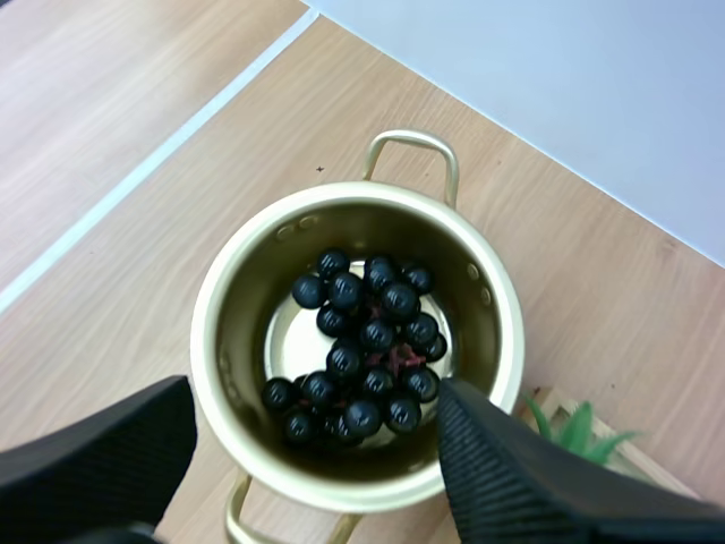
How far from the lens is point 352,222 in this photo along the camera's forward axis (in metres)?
0.26

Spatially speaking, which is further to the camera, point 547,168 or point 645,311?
point 547,168

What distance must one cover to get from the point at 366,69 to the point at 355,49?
0.92 inches

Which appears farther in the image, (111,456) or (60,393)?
(60,393)

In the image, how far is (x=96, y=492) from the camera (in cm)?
7.7

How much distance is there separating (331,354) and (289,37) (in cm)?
27.9

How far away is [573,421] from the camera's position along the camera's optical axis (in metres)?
0.21

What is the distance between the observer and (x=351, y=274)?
247 mm

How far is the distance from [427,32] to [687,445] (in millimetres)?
321

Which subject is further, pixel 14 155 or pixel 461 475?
pixel 14 155

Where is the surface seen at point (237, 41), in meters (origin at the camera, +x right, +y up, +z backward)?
(-0.108, 0.198, -0.367)

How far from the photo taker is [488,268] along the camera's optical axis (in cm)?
22.4

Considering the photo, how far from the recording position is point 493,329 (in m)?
0.22

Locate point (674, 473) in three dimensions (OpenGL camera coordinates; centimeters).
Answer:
(18.4, -11.7, -25.9)

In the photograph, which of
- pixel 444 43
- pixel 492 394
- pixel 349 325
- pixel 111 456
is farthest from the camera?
pixel 444 43

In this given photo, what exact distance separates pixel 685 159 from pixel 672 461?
181mm

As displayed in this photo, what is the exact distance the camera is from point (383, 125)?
33.9 centimetres

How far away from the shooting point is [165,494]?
102 millimetres

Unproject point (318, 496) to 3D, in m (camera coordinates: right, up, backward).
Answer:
(-0.020, -0.096, -0.191)

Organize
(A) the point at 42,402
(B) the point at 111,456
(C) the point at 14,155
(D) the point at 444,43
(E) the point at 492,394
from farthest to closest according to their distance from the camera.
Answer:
(C) the point at 14,155
(D) the point at 444,43
(A) the point at 42,402
(E) the point at 492,394
(B) the point at 111,456

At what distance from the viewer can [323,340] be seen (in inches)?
11.09

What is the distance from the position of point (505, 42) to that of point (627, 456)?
257mm

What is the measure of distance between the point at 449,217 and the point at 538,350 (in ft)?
0.38
